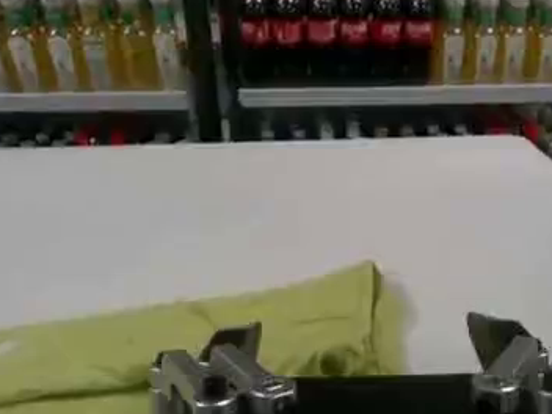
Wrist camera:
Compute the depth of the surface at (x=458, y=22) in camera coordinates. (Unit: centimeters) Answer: 110.2 cm
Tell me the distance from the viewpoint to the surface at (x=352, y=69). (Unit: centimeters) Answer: 117.1 cm
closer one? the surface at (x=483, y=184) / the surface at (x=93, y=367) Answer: the surface at (x=93, y=367)
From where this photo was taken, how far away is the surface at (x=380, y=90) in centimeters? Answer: 114.9 cm
